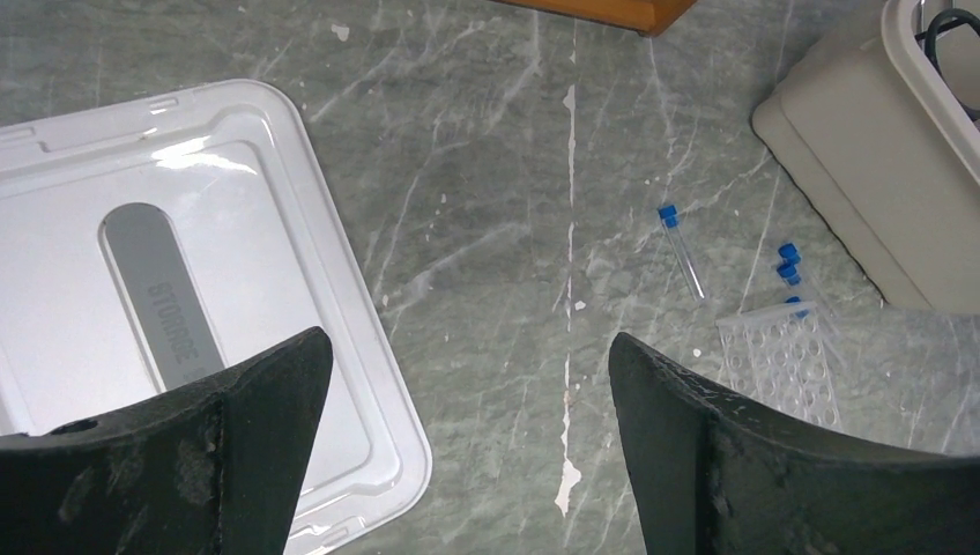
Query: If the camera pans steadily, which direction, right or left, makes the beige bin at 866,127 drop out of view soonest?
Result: Left.
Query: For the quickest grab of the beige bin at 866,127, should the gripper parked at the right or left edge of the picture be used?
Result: Right.
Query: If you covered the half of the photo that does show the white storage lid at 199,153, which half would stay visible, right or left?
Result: Right.
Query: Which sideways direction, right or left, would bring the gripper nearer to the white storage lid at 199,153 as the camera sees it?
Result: Left.
